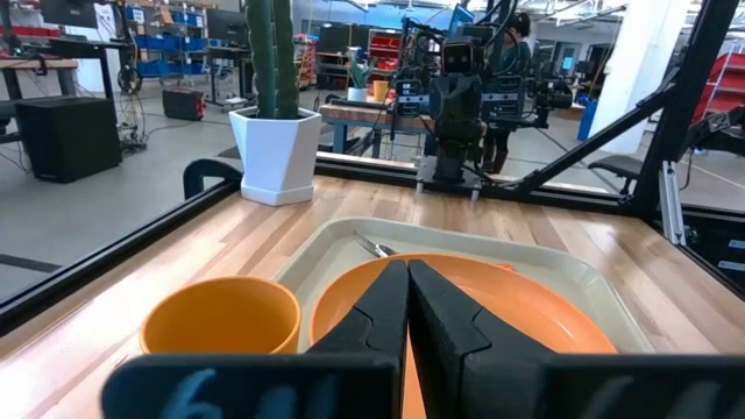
- gripper pushed 2.7 in where it points... still short of the cup at (231, 314)? Yes or no?
- yes
- what sideways move puts the gripper in line with the cup at (231, 314) in inches?
- 3.8 in to the left
- vertical gripper-frame offset to the cup at (231, 314) in inches?
- 3.0 in down
